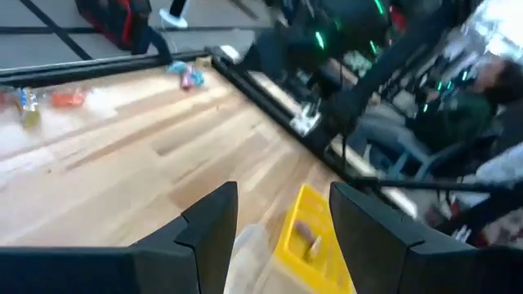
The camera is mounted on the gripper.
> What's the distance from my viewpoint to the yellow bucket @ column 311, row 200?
46.2 cm.
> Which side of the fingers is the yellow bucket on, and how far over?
Close to 7.3 cm to the right.
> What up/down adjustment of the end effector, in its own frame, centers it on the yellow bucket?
Around 18.6 cm down, I think.
